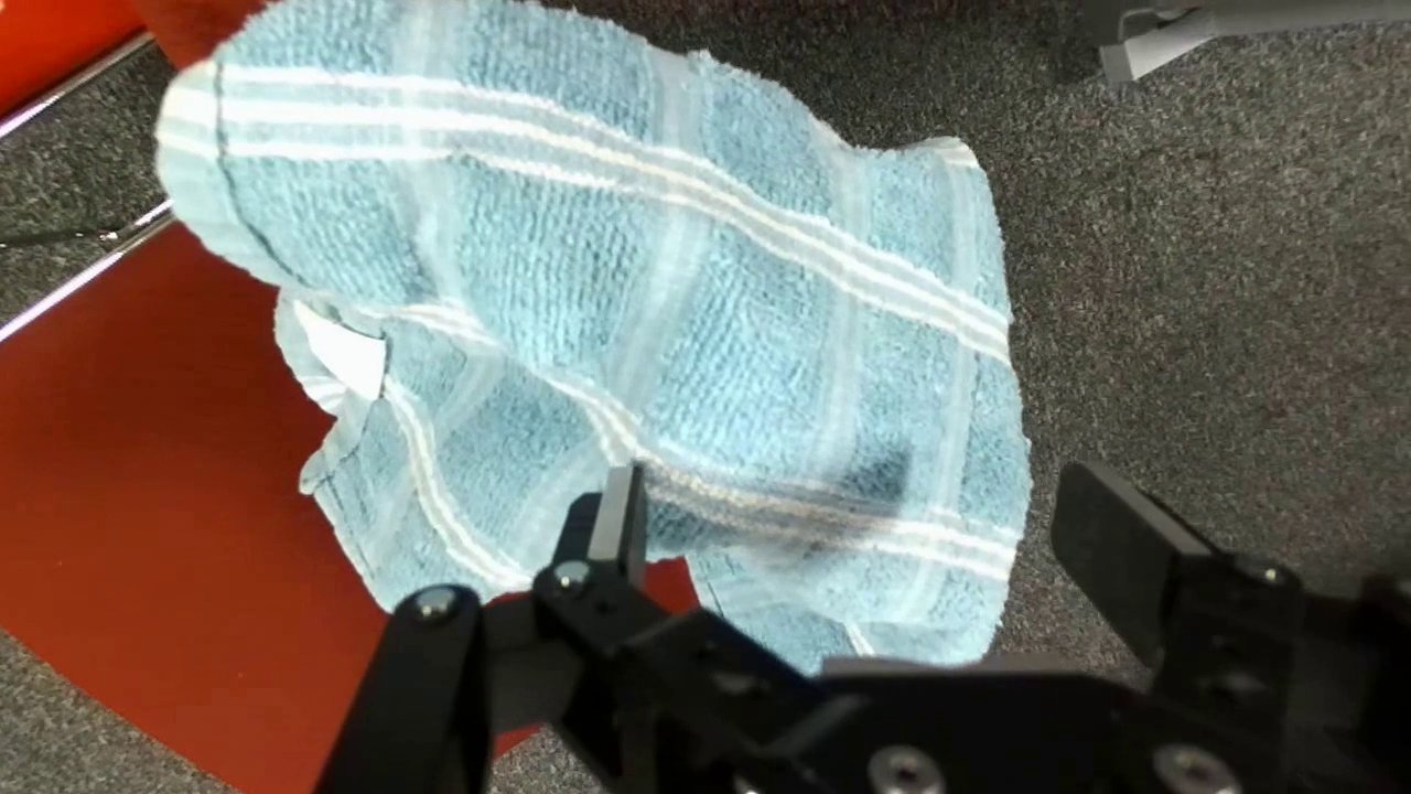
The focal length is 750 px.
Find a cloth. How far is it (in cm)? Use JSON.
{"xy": [616, 242], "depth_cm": 14.0}
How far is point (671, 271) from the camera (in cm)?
14.4
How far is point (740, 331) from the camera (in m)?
0.147
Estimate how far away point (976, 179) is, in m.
0.225
